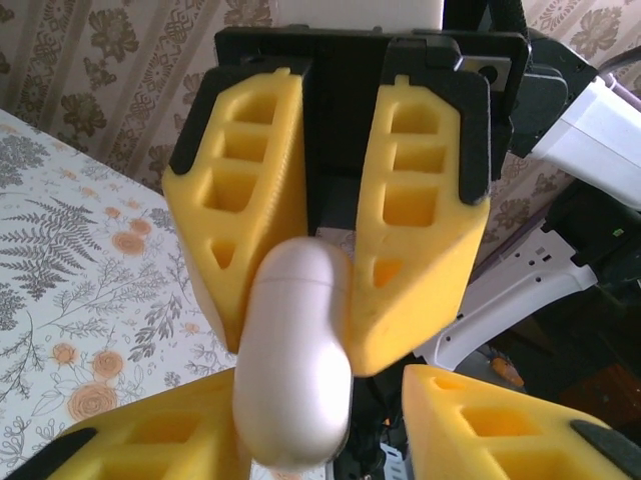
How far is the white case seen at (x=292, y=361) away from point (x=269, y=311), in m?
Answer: approx 0.009 metres
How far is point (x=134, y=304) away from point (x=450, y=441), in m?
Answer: approx 0.451 metres
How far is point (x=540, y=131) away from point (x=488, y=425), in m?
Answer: approx 0.201 metres
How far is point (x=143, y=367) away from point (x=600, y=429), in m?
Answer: approx 0.418 metres
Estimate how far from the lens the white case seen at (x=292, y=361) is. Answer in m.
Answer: That's 0.063 metres.
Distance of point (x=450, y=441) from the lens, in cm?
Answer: Somewhere near 6.1 centimetres.
